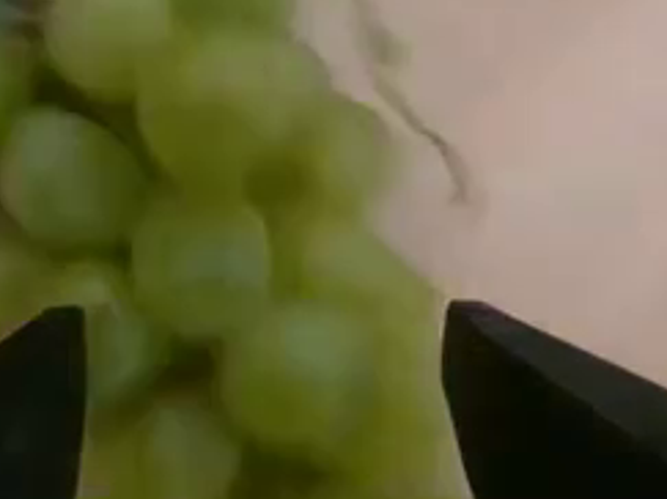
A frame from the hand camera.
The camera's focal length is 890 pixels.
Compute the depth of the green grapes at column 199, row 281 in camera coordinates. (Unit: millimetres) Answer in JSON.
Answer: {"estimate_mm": 114}
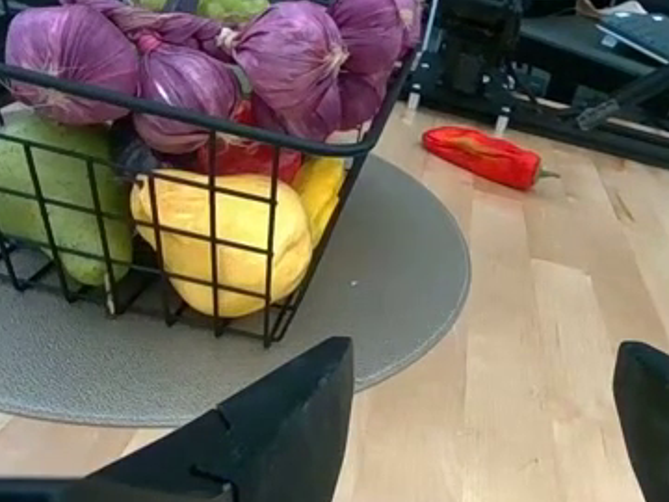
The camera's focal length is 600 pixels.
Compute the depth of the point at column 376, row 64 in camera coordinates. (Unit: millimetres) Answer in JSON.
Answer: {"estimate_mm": 341}
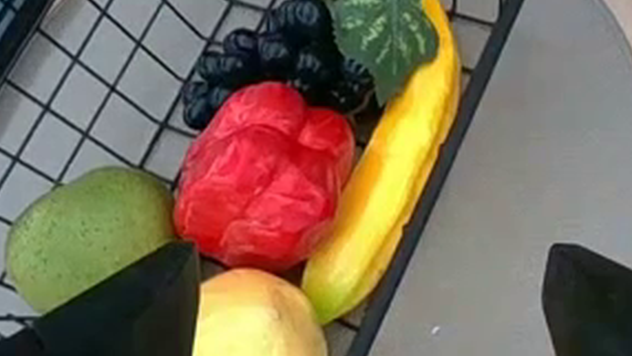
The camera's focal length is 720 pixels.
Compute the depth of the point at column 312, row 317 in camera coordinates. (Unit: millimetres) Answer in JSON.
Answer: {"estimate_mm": 289}
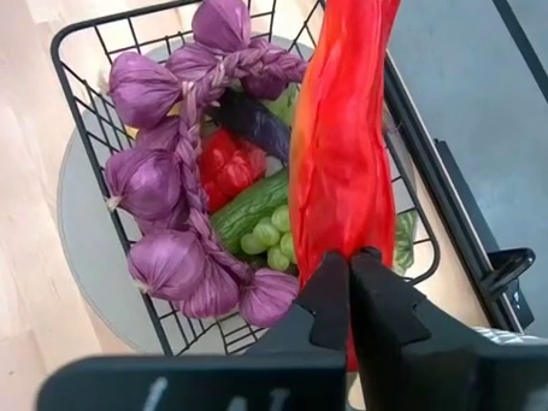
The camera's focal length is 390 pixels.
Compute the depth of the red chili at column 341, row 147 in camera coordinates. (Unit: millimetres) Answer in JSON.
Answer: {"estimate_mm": 109}
